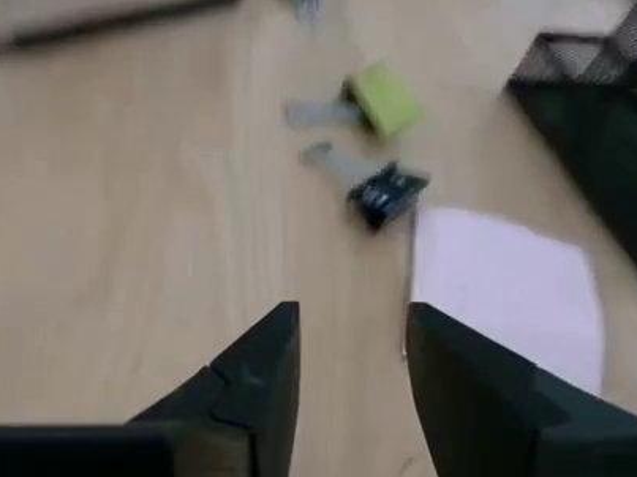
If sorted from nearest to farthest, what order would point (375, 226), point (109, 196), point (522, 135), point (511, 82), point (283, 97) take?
1. point (109, 196)
2. point (375, 226)
3. point (283, 97)
4. point (522, 135)
5. point (511, 82)

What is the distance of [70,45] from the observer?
0.798ft

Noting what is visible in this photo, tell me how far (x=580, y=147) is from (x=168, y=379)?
0.799ft

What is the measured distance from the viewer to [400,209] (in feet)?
0.714

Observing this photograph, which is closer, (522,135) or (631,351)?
(631,351)

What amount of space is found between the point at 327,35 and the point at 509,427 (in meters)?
0.285

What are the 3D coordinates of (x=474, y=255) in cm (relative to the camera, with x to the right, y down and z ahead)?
(6.6, 0.7, 21.9)

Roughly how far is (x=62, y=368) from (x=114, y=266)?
0.039 m

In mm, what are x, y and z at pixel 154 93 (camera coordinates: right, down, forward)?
(-77, -68, 236)

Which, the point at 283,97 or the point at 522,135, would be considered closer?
the point at 283,97

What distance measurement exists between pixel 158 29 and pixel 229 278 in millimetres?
161

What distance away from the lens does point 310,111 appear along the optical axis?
256 mm

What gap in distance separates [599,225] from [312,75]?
0.166 m

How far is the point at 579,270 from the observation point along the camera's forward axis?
0.231 m

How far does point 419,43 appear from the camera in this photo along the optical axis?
0.328 metres

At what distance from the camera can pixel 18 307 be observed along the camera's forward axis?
158 mm

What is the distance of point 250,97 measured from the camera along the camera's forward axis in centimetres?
25.2

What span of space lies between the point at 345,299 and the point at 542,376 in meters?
0.121

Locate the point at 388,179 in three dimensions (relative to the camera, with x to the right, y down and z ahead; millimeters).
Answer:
(30, -25, 221)

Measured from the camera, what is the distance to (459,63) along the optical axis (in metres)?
0.325

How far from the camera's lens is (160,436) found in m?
0.035

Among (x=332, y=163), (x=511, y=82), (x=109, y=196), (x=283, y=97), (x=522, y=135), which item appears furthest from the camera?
(x=511, y=82)

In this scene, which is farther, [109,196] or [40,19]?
[40,19]
